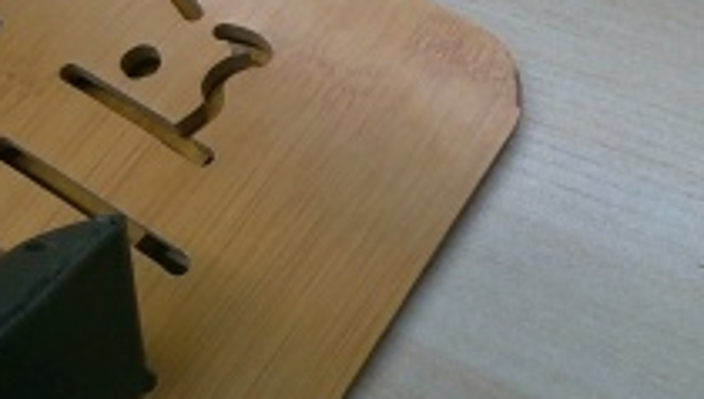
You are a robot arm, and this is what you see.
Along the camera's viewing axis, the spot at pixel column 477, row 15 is 13.1 cm out.
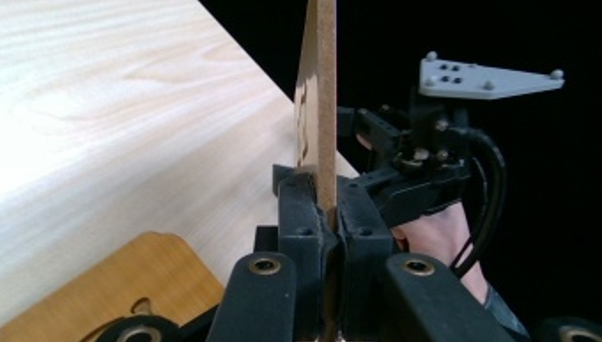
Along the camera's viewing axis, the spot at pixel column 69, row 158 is 20.9 cm out.
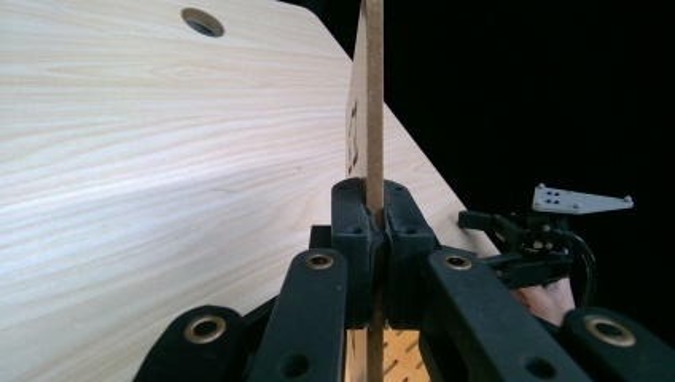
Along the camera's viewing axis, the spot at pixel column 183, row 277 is 23.0 cm out.
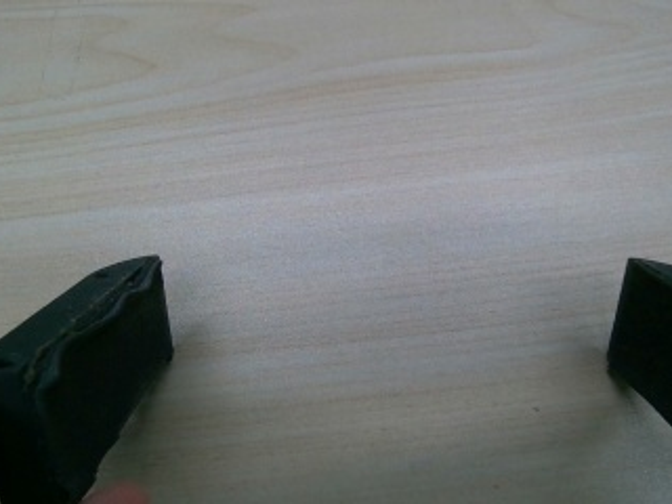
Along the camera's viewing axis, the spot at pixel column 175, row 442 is 9.0 cm out.
